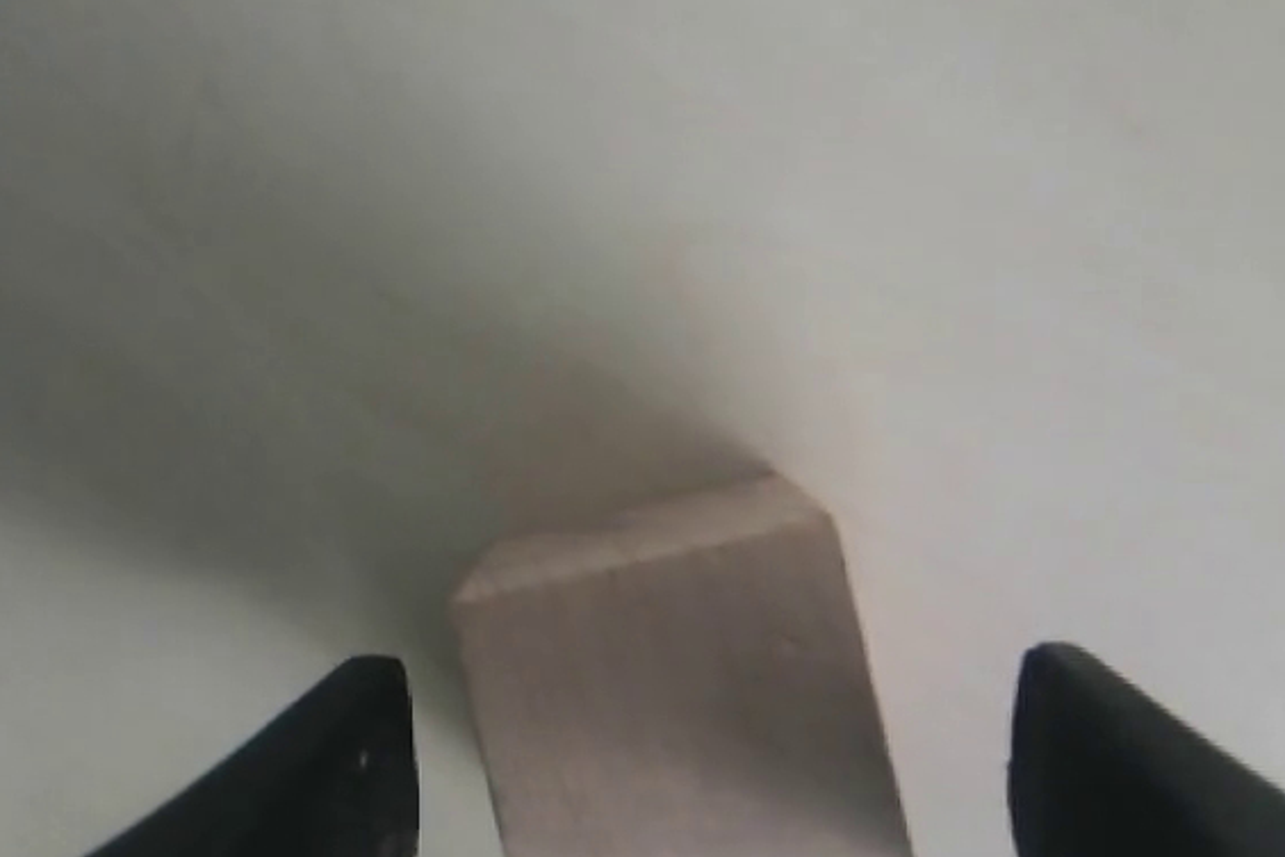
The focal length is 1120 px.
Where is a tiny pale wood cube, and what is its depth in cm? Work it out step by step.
Pixel: (670, 680)
Edge pixels: (493, 781), (870, 693)
Size in pixels = sqrt((870 - 493)^2 + (781 - 693)^2) = 387 px
True size: about 3.7 cm
Distance = focal length * true size / size in pixels = 1120 * 3.7 / 387 = 10.7 cm
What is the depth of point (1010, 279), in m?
0.148
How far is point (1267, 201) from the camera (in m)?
0.149
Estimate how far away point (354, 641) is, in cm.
14.7
